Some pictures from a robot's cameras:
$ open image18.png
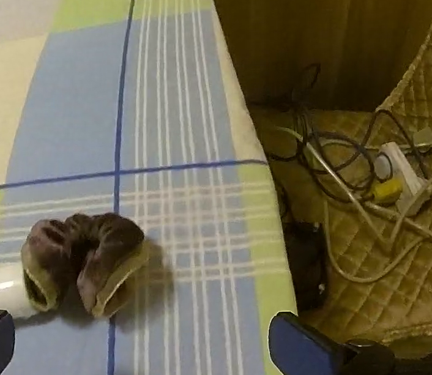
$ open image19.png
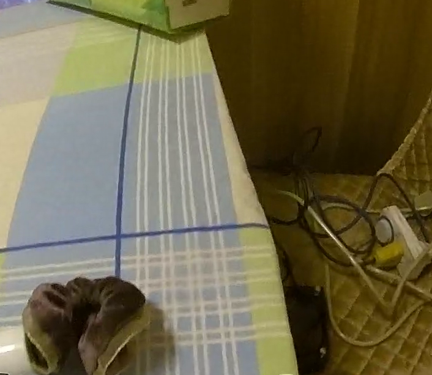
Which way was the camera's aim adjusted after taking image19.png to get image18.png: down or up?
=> down
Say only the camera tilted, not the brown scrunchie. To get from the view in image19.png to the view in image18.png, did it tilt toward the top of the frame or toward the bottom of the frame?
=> toward the bottom of the frame
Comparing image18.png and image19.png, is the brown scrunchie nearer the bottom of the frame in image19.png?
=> yes
